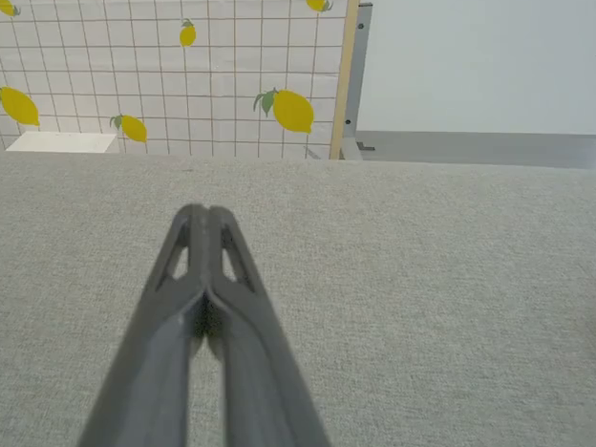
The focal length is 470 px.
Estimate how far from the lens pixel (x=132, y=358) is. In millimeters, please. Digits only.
68
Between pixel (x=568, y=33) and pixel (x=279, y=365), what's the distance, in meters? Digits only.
1.185
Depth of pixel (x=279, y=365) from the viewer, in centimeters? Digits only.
7.1
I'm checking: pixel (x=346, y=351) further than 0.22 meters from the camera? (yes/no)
yes
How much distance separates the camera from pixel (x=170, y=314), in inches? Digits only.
3.0
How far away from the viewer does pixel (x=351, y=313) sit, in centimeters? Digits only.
29.5
